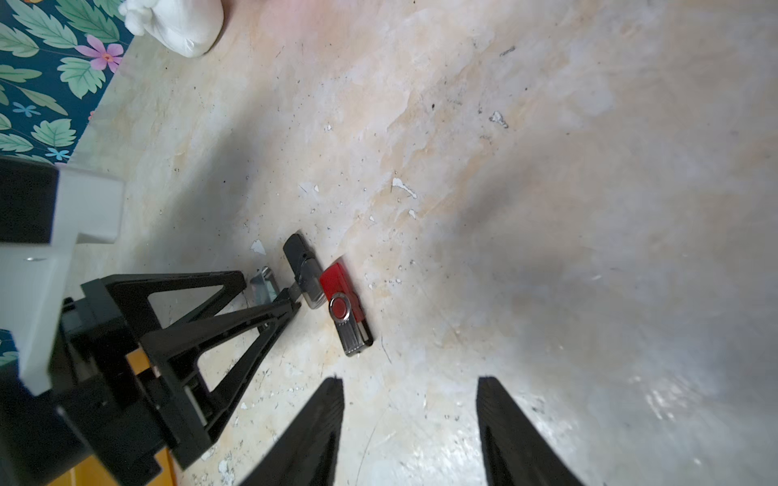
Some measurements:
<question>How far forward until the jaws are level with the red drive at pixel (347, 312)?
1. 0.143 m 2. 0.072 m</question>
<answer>2.</answer>
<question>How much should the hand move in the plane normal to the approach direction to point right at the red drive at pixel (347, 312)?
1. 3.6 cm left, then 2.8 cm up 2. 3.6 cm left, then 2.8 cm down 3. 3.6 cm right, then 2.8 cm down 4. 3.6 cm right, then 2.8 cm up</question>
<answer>2.</answer>
